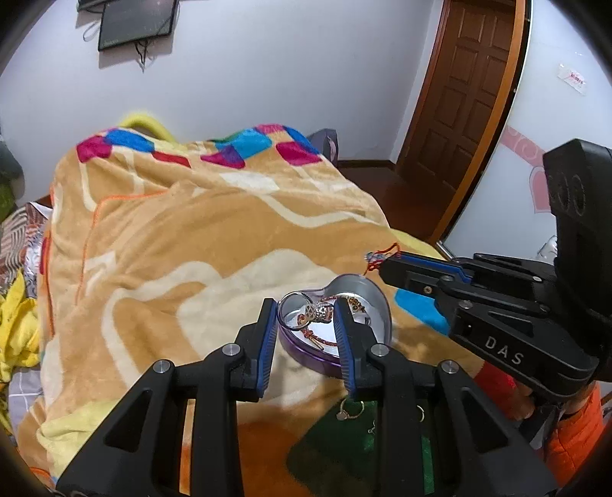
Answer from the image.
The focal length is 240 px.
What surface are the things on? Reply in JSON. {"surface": "patterned blanket"}
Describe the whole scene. A tan blanket with colorful patches fills much of a room with pale walls and a brown door at the back. A purple heart-shaped container holding jewelry sits on it, with more small pieces of jewelry nearby. Two black grippers reach in, the one at the right held by a person in an orange sleeve.
Hey, which is nearer the camera, point <312, 336> or the orange blanket seen at <215, 230>? Use a full sentence. Depth-wise, of point <312, 336> and the orange blanket seen at <215, 230>, the nearer is point <312, 336>.
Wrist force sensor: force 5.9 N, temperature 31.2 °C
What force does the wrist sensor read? The wrist sensor reads a force of 5.9 N.
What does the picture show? A black gripper is over a heart-shaped container of jewelry on a patterned blanket, with a second gripper arm at the right.
Estimate the camera's range to the wooden door seen at <469, 87>. Use a full sentence. Measured from the camera, the wooden door seen at <469, 87> is 1120 mm away.
